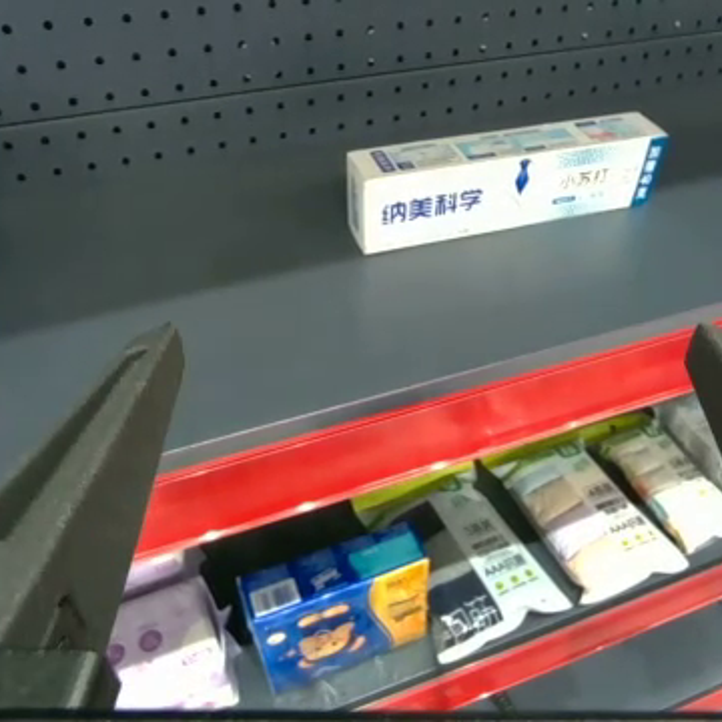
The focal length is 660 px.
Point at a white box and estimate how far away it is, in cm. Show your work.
Position in the image: (508, 185)
Endpoints: (500, 130), (514, 228)
Apparent size = √((514 - 500)² + (228 - 130)²) = 99 px
Real size ≈ 6.6 cm
Depth = focal length × real size / apparent size = 660 × 6.6 / 99 = 44.0 cm
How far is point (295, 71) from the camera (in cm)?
51.5
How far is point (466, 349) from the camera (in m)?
0.37
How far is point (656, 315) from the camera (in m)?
0.39
